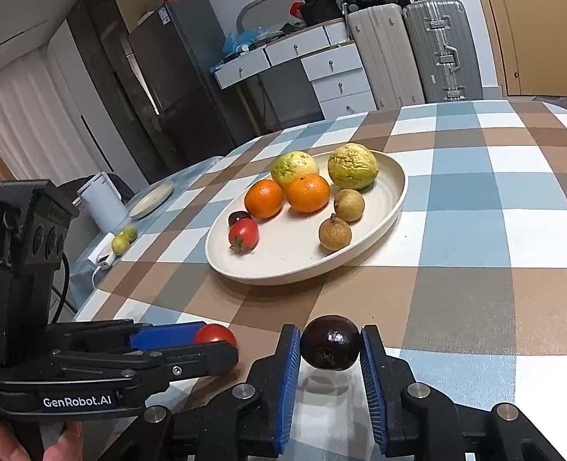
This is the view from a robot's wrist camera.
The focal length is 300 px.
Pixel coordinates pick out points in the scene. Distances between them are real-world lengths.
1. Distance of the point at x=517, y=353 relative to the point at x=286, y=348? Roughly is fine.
Roughly 12 centimetres in a straight line.
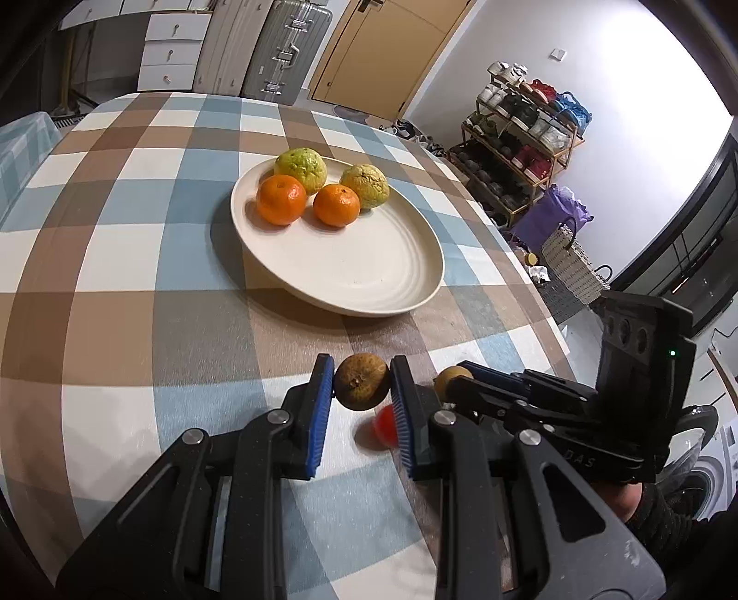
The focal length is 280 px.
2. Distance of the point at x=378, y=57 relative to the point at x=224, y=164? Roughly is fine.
Roughly 237 centimetres in a straight line.
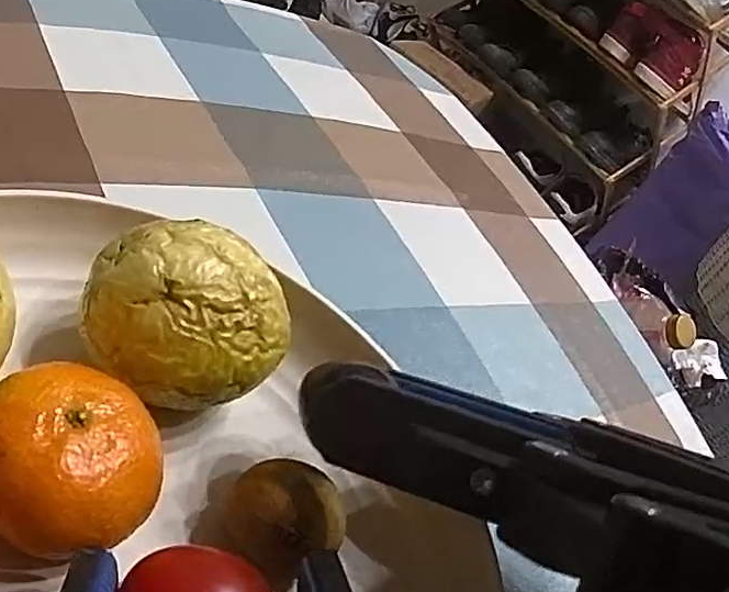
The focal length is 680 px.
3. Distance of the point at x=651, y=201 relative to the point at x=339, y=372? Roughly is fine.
Roughly 140 centimetres in a straight line.
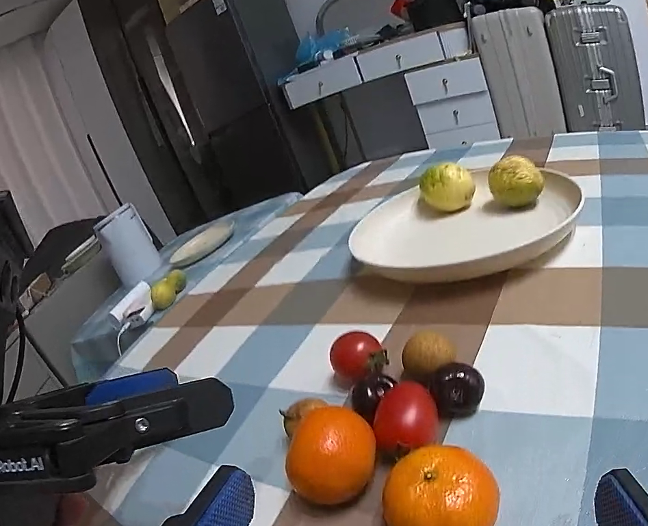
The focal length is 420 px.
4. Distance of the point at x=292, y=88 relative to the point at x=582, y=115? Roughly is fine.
Roughly 137 centimetres in a straight line.
